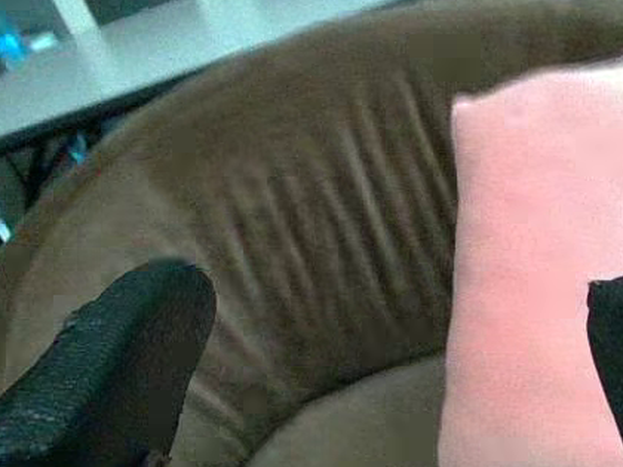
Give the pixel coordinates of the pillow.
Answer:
(604, 233)

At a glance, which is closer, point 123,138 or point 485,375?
point 485,375

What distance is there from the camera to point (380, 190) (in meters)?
0.635

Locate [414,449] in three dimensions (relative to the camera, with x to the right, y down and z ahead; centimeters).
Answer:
(10.3, 21.4, 58.6)

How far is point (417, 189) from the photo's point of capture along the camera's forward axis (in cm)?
63.0

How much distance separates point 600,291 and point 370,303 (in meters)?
0.572

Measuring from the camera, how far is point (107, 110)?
2.570ft

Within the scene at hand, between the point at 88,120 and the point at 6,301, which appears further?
the point at 88,120

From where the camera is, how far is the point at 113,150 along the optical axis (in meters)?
0.654

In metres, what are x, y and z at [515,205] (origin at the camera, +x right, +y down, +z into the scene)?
(0.174, -0.024, 0.505)

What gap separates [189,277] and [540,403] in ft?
1.439

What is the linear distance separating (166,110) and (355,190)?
0.226 metres

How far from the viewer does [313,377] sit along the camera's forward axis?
0.691 meters

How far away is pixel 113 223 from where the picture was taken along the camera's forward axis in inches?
23.96

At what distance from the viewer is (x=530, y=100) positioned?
51.2 cm

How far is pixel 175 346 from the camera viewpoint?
0.087 meters

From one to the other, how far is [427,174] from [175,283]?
1.835 feet

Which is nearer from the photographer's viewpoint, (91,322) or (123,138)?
(91,322)
